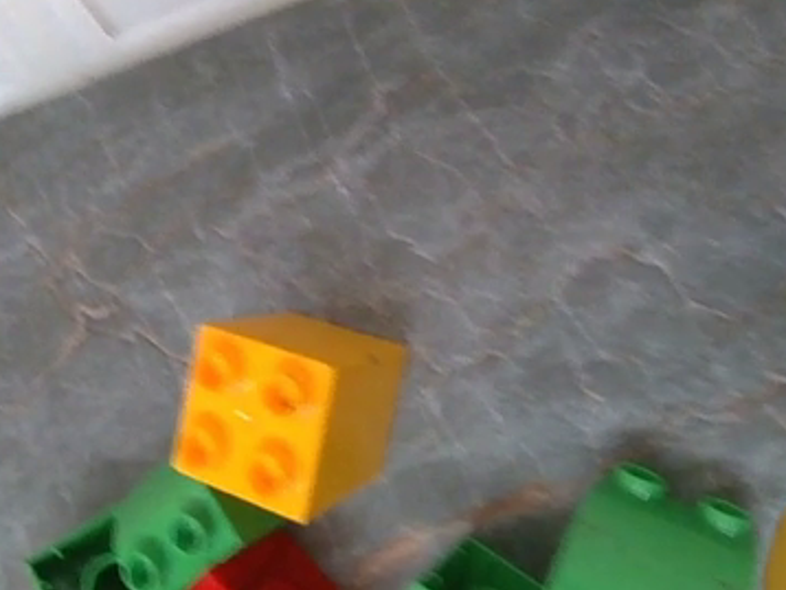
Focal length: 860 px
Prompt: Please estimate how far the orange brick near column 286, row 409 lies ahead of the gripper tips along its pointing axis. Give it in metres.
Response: 0.065 metres.

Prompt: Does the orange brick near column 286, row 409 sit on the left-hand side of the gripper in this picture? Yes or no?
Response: Yes.

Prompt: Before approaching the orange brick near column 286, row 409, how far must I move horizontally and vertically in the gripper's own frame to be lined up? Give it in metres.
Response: Left 0.012 metres, down 0.032 metres.

